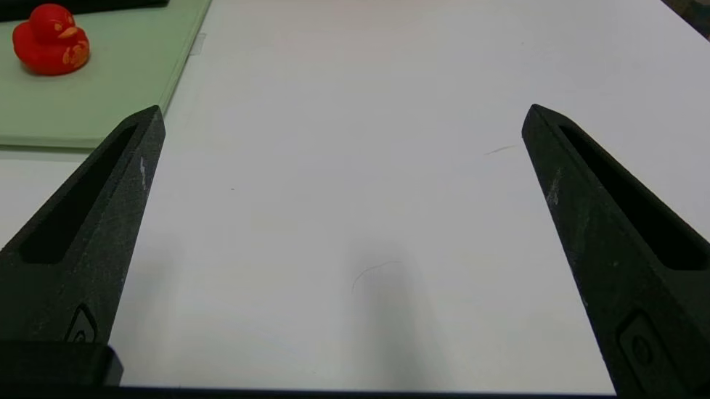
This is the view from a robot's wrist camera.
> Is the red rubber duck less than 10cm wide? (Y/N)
Y
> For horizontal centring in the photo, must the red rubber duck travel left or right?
right
